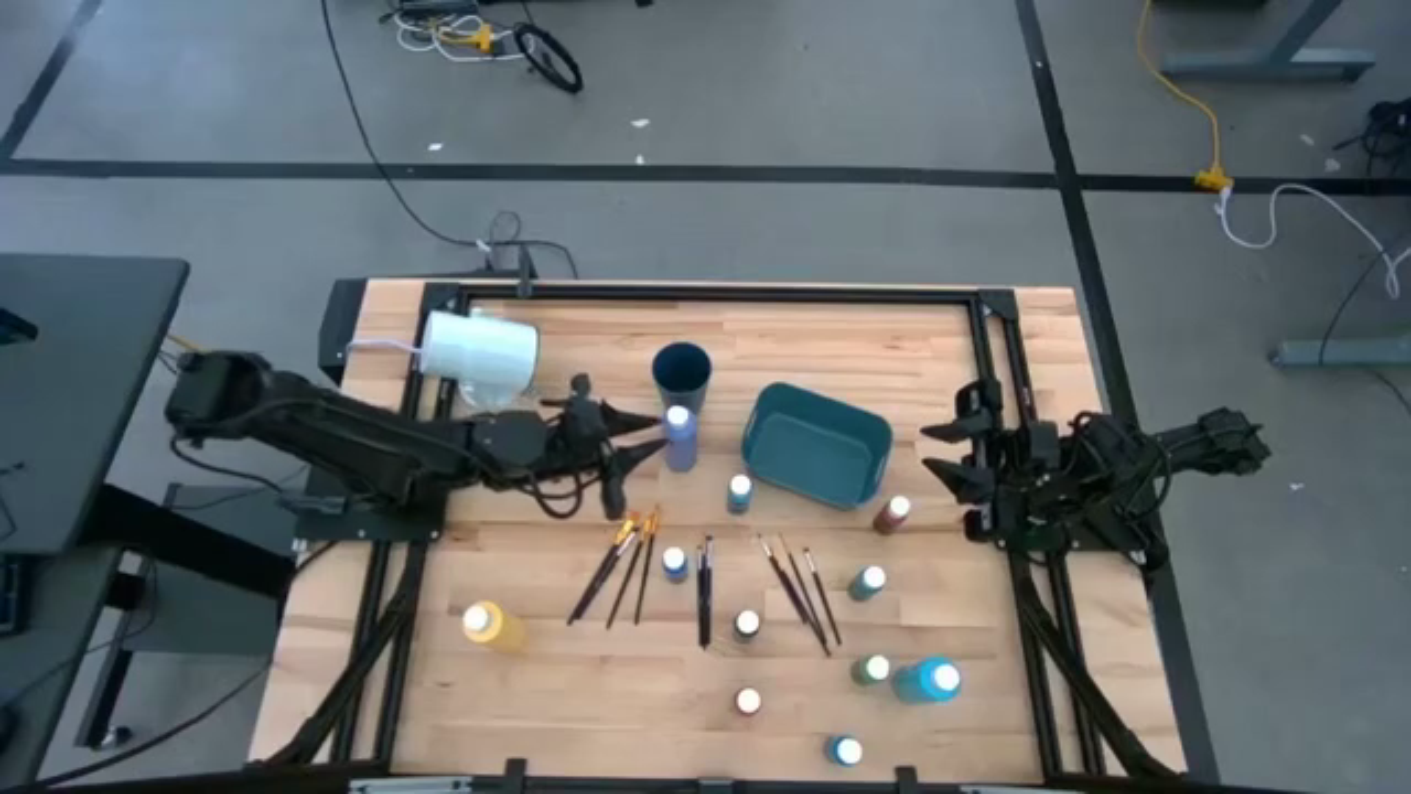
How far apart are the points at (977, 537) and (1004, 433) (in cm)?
12.3
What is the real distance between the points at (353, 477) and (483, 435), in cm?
26.4
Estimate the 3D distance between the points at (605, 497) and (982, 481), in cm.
41.9
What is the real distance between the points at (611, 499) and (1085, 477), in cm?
53.3
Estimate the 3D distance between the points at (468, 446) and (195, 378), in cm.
26.8
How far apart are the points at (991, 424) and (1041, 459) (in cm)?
7.8
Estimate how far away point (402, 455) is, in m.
0.77
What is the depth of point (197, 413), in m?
0.68
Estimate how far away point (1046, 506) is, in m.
0.90
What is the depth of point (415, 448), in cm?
76.5
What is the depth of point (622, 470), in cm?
82.1
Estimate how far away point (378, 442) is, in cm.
74.1
